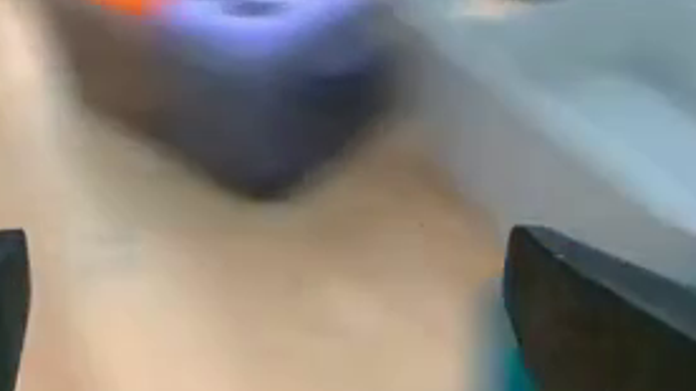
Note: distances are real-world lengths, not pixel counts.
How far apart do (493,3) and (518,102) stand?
12.2cm

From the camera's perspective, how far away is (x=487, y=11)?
40.1 centimetres

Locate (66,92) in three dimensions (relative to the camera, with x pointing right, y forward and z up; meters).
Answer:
(-0.159, 0.440, 0.058)

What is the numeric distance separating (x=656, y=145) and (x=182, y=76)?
216mm

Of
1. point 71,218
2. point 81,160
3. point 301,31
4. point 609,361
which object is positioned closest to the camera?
point 609,361

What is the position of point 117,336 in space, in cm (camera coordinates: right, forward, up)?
(-9.2, 31.9, -5.6)

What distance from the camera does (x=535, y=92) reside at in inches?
16.91

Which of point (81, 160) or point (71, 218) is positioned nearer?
point (71, 218)

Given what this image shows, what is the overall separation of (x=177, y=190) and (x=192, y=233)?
0.03m

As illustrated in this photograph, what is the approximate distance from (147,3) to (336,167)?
4.67 inches

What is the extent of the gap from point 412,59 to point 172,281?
141mm

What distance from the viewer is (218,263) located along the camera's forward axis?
0.35 m

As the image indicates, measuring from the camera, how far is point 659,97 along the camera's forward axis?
42.5cm

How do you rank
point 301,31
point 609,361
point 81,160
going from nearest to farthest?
1. point 609,361
2. point 301,31
3. point 81,160

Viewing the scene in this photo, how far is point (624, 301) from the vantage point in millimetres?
88

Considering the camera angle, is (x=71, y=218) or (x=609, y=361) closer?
(x=609, y=361)

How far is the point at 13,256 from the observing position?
0.09m

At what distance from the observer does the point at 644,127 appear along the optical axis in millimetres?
409

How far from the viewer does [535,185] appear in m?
0.31

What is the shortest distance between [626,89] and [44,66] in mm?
322

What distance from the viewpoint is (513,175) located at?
1.064 ft

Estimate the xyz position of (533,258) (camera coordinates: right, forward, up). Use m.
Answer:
(0.021, 0.105, -0.007)
